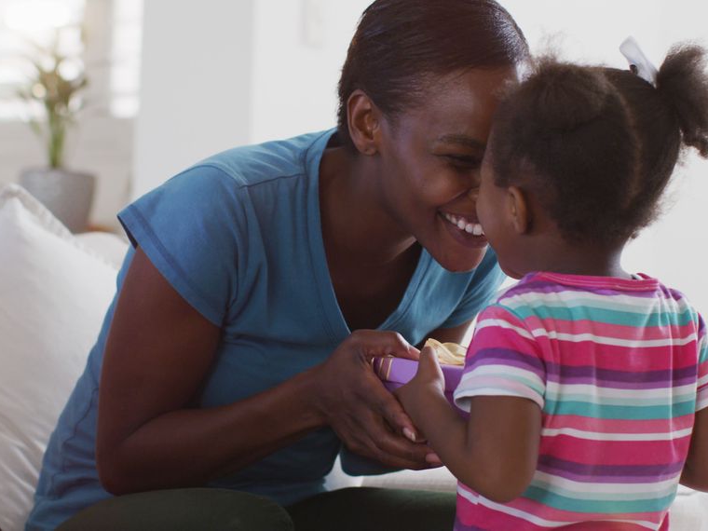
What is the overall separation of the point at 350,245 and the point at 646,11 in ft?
7.23

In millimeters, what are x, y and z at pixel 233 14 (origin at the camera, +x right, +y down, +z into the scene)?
(-257, -535, 2245)

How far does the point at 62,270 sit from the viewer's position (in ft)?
5.30

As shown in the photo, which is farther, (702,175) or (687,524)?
(702,175)

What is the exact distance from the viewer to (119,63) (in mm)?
4713

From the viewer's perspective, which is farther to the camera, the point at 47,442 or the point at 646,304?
the point at 47,442

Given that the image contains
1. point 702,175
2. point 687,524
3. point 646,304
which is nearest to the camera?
point 646,304

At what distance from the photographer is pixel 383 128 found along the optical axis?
4.22 feet

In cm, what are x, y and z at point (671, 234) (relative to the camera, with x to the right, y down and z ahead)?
(97, -10, 327)

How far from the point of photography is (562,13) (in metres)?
3.01

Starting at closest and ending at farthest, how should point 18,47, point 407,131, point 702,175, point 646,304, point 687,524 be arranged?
point 646,304, point 407,131, point 687,524, point 702,175, point 18,47

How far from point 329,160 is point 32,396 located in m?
0.56

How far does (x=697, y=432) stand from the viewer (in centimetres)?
106

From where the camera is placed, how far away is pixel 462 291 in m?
1.53

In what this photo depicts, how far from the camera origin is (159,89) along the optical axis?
2.37 m

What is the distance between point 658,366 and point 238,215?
0.52 m

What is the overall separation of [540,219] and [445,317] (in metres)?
0.53

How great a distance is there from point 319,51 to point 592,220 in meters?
1.49

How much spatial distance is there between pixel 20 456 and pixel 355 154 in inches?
25.7

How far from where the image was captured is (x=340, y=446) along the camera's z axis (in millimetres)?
1448

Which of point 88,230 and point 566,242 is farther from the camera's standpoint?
point 88,230

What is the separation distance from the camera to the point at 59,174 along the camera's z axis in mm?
3777

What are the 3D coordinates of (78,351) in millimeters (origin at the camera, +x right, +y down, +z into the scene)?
(-420, 132, 1601)
